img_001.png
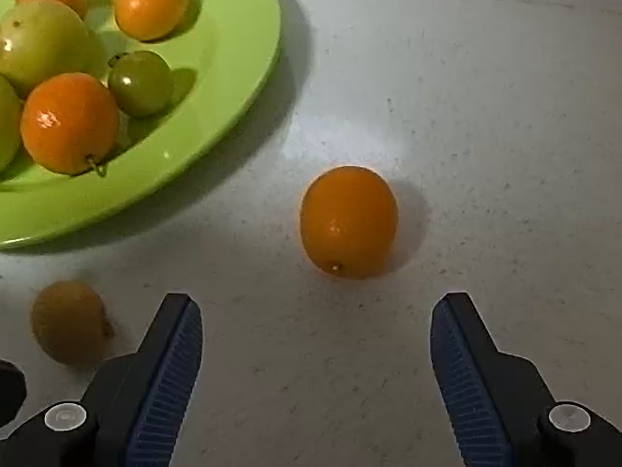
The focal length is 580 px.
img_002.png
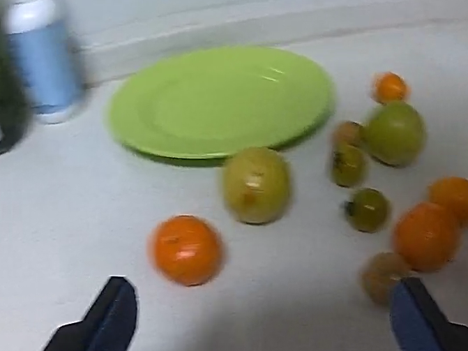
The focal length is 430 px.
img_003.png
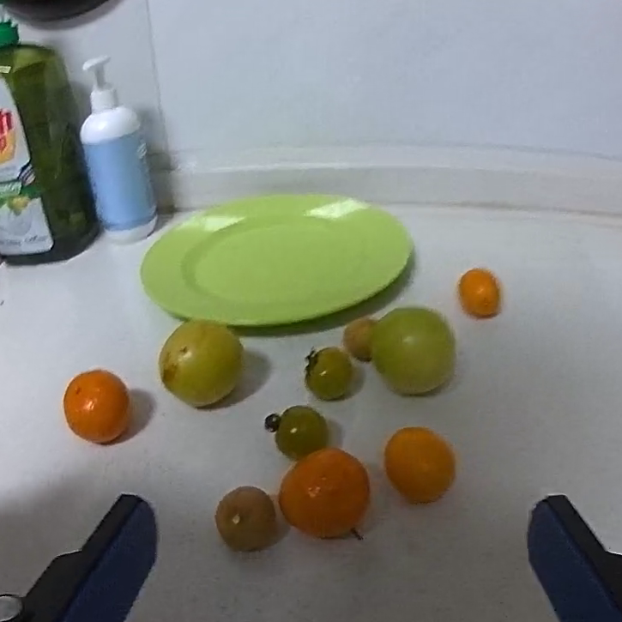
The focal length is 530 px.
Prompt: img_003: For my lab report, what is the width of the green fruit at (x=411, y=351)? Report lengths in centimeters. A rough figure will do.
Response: From the image, the width of the green fruit at (x=411, y=351) is estimated at 5 centimeters.

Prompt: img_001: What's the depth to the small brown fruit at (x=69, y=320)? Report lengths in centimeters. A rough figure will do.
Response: Relative to the camera, the small brown fruit at (x=69, y=320) sits at a depth of 16 centimeters.

